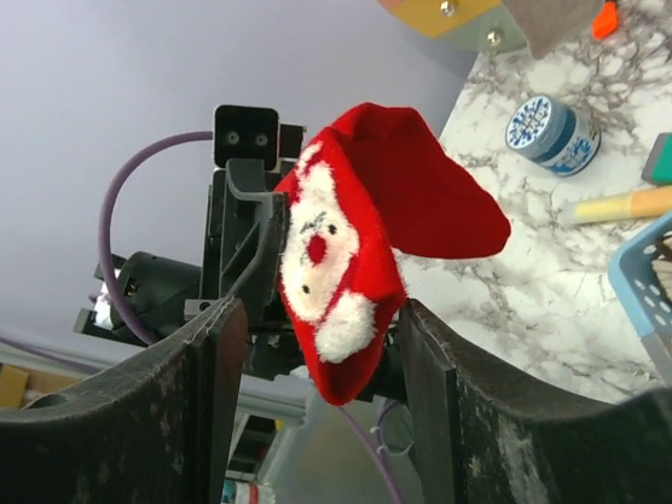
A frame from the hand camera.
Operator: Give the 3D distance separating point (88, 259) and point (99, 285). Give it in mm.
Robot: 46
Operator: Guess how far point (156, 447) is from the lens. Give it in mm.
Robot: 76
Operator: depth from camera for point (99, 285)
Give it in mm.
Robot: 751
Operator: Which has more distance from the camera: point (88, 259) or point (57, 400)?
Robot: point (88, 259)
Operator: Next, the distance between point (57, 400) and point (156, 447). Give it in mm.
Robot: 17
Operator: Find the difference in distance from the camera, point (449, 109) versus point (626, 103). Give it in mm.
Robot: 357
